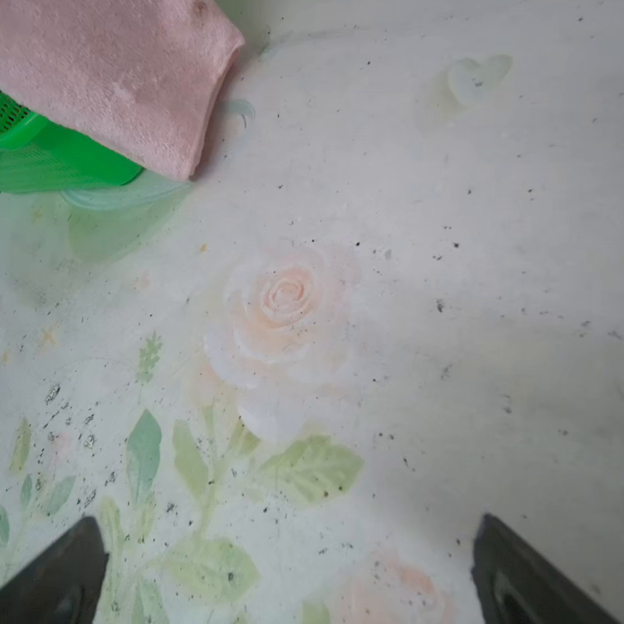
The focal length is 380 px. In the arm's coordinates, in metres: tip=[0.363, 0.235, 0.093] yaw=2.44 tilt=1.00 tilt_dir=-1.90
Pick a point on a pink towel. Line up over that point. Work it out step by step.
Pink towel: pixel (109, 47)
Going straight down, the gripper lands at: (378, 526)
Error right in the image: about -0.137 m
Error up in the image: about 0.288 m
Image right, in the arm's axes = (cos(yaw), sin(yaw)) = (cos(2.44), sin(2.44)) = (-0.764, 0.645)
Image up, in the arm's axes = (-sin(yaw), cos(yaw)) = (-0.645, -0.764)
Move = error right * image right + error up * image up = -0.137 * (-0.764, 0.645) + 0.288 * (-0.645, -0.764) = (-0.081, -0.308) m
Goal = tip + move = (0.363, 0.235) + (-0.081, -0.308) = (0.282, -0.073) m
Distance to move = sqrt((-0.081)^2 + (-0.308)^2) = 0.318 m
Already lined up (within 0.02 m)? 0.318 >= 0.02, so no
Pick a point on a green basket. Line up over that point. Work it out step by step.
Green basket: pixel (60, 157)
Going straight down, the gripper lands at: (378, 526)
Error right in the image: about -0.220 m
Error up in the image: about 0.254 m
Image right, in the arm's axes = (cos(yaw), sin(yaw)) = (cos(2.44), sin(2.44)) = (-0.764, 0.645)
Image up, in the arm's axes = (-sin(yaw), cos(yaw)) = (-0.645, -0.764)
Move = error right * image right + error up * image up = -0.220 * (-0.764, 0.645) + 0.254 * (-0.645, -0.764) = (0.004, -0.336) m
Goal = tip + move = (0.363, 0.235) + (0.004, -0.336) = (0.367, -0.101) m
Distance to move = sqrt(0.004^2 + (-0.336)^2) = 0.336 m
Already lined up (within 0.02 m)? 0.336 >= 0.02, so no
